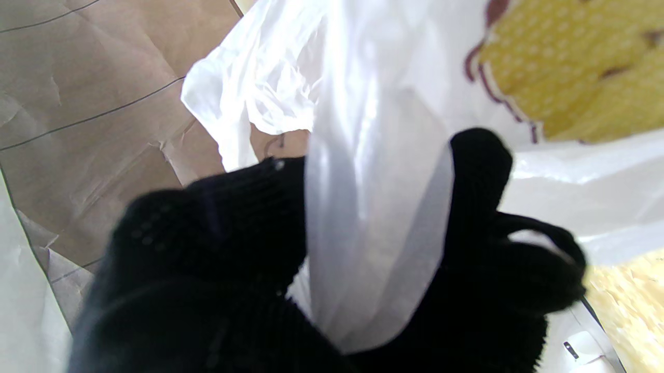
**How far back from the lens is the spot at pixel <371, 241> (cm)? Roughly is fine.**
7 centimetres.

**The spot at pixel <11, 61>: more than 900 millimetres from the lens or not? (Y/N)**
N.

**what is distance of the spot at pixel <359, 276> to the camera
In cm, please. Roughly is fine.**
7 centimetres.

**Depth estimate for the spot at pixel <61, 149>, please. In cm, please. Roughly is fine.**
46 centimetres.

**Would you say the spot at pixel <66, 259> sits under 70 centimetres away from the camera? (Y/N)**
Y.

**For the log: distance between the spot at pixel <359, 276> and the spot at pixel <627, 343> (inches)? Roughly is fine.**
26 inches.

